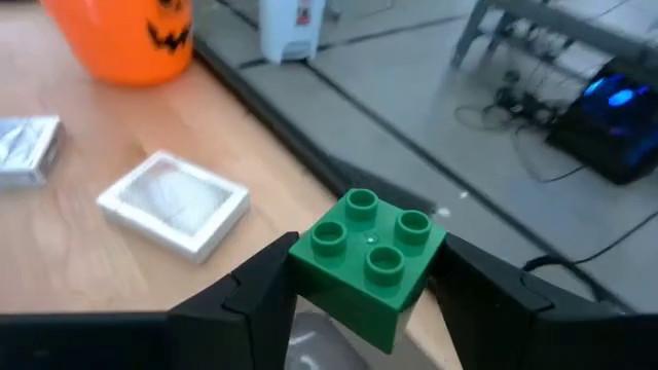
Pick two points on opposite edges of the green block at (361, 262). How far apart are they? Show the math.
Real span ≈ 3.6 cm
Opposite edges: (332, 316), (392, 206)
Apparent span = √((392 − 332)² + (316 − 206)²) = 125 px
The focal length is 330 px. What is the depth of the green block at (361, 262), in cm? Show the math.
Distance from the camera = focal length × real span ÷ apparent span = 330 × 3.6 ÷ 125 = 9.5 cm
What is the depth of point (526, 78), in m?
2.44
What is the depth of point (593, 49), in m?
1.94
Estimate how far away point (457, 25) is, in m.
3.03
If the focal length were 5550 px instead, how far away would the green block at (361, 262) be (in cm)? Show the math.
Distance from the camera = focal length × real span ÷ apparent span = 5550 × 3.6 ÷ 125 = 159.8 cm
